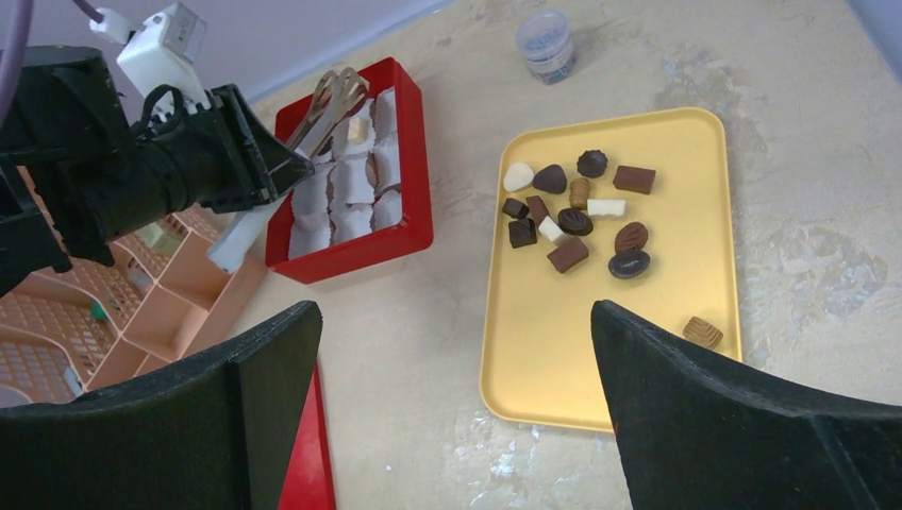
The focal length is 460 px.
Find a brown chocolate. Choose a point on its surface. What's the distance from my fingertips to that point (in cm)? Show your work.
Where the fingertips would meet: pixel (454, 309), depth ≈ 15.0 cm
Brown chocolate: pixel (631, 239), depth ≈ 42.4 cm
Ahead = object depth - fingertip depth = 42.4 - 15.0 = 27.4 cm
Right of the fingertips ≈ 15.9 cm
Down from the fingertips ≈ -3.7 cm
Total distance = √(ahead² + right² + down²) = √(27.4² + 15.9² + (-3.7)²) = 31.9 cm
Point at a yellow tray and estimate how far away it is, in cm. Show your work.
Position in the image: (539, 383)
Opposite edges: (489, 281), (734, 263)
Apparent span = √((734 - 489)² + (281 - 263)²) = 246 px
Real span ≈ 22.4 cm
Distance = focal length · real span / apparent span = 460 · 22.4 / 246 = 41.9 cm
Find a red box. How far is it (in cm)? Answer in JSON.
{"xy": [405, 238], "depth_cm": 50.7}
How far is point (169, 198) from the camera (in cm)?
33.1
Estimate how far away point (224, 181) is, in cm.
37.7
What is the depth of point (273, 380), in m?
0.112
